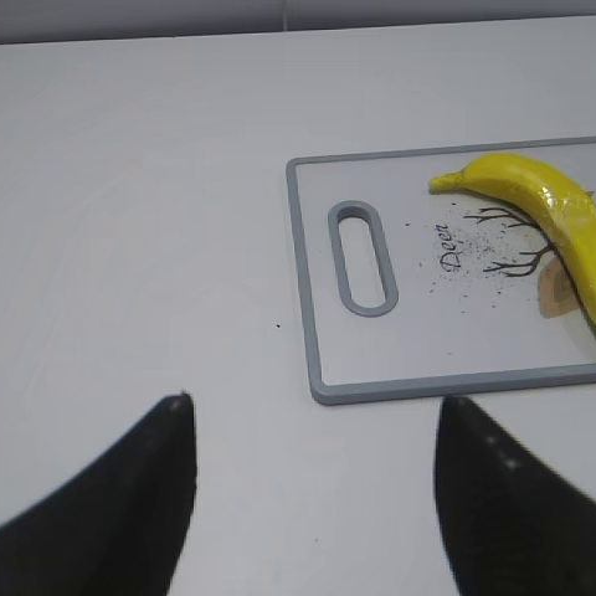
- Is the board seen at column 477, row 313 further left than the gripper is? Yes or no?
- no
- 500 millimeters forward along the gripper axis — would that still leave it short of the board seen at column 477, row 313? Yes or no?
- no
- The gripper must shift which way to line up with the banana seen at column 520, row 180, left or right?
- right
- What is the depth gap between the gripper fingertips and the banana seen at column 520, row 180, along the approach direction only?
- Something like 349 millimeters.
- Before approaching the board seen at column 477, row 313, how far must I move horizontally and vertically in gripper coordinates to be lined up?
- Shift 112 millimeters to the right and 94 millimeters down.
